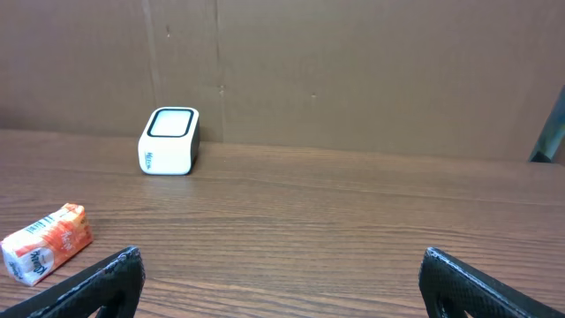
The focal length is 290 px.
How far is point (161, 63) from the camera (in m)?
0.592
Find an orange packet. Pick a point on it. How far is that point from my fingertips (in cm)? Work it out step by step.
Where the fingertips would meet: at (279, 263), depth: about 9.5 cm
Orange packet: at (40, 246), depth: about 28.9 cm
Ahead = object depth - fingertip depth = 28.9 - 9.5 = 19.4 cm
Right of the fingertips: about -24.4 cm
Down from the fingertips: about 5.6 cm
Total distance = sqrt(ahead^2 + right^2 + down^2) = sqrt(19.4^2 + (-24.4)^2 + 5.6^2) = 31.7 cm
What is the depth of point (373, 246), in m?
0.364
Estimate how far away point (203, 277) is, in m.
0.311
